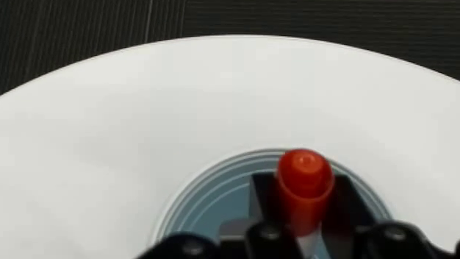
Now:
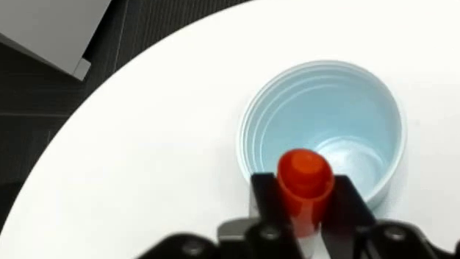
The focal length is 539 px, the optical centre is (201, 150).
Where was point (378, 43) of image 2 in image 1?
[315, 114]
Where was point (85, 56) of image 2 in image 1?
out of view
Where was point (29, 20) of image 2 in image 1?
out of view
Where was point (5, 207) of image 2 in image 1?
out of view
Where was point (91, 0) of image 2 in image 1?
out of view
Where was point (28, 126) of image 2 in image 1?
out of view
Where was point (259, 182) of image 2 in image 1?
on the gripper
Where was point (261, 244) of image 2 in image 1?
on the gripper
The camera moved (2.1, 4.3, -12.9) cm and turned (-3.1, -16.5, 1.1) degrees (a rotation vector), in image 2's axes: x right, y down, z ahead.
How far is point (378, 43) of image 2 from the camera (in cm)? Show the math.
Match in image 1: (315, 114)
Lens distortion: small
With the camera's turn undone = (315, 114) rotated by (3.1, 16.5, -1.1) degrees = (493, 75)
Parallax in x = 493 - 378 = 115 px
Pixels from centre = 493 - 201 = 292 px
Depth = (focal length × move right - pixels from centre × move ahead) / parallax = (539 × 2.1 - 292 × (-12.9)) / 115 = (1131.9 - (-3766.8)) / 115 = 4898.7 / 115 = 42.6 cm
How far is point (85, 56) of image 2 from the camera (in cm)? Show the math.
Match in image 1: out of view, so can't triangulate
Depth ≈ 145.4 cm
